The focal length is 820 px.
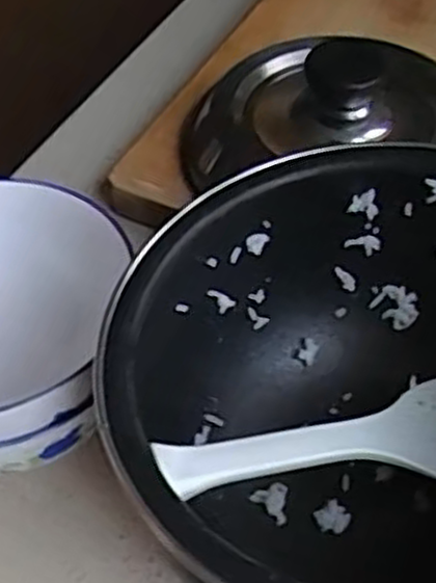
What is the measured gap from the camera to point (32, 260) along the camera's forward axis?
1.341 feet

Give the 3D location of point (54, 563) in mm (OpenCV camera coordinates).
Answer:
(-78, 130, 389)

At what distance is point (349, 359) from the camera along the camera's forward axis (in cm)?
44.6

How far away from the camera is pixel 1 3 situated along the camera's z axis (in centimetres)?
134.4

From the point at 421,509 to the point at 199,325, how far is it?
0.142 metres

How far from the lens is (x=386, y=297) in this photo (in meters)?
0.442

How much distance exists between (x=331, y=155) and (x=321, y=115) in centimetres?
14.1

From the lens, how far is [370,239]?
1.402 ft

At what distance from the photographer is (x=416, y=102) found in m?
0.545

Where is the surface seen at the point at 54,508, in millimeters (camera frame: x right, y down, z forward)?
(-81, 107, 404)

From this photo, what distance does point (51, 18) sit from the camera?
4.244 ft

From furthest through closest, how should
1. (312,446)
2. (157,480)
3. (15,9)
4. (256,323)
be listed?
(15,9) > (256,323) > (312,446) > (157,480)

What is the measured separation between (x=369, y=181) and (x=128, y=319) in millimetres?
140

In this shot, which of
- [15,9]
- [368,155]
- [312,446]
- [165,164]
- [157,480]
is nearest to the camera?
[157,480]

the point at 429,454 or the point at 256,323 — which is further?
the point at 256,323

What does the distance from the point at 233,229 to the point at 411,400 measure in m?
0.122

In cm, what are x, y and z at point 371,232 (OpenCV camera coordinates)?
(7.9, -3.0, 42.5)

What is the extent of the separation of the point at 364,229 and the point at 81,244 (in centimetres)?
14.4

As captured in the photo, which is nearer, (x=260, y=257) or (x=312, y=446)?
(x=312, y=446)

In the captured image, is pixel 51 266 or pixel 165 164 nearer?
pixel 51 266

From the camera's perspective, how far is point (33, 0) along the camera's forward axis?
4.216 ft

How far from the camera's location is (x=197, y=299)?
0.403 meters

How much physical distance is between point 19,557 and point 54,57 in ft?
3.705
